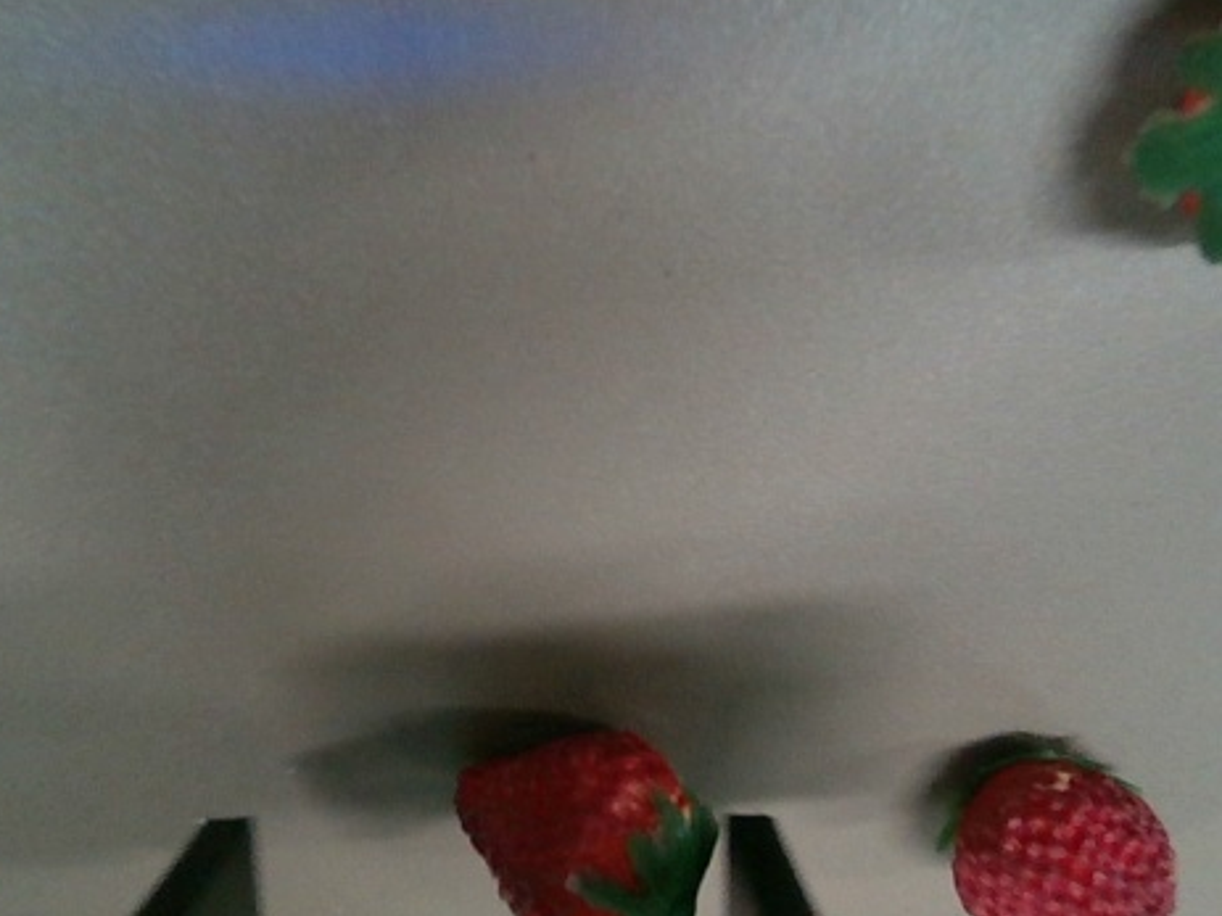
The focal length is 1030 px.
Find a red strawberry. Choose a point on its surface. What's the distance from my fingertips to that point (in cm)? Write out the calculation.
Where the fingertips would meet: pixel (491, 853), depth ≈ 16.4 cm
Red strawberry: pixel (595, 846), depth ≈ 14.0 cm
Ahead = object depth − fingertip depth = 14.0 − 16.4 = -2.4 cm
Right of the fingertips ≈ 1.6 cm
Down from the fingertips ≈ -1.0 cm
Straight-line distance = √(ahead² + right² + down²) = √((-2.4)² + 1.6² + (-1.0)²) = 3.1 cm
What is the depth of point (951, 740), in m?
0.162
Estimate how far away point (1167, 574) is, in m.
0.145
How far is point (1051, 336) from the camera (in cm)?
12.5
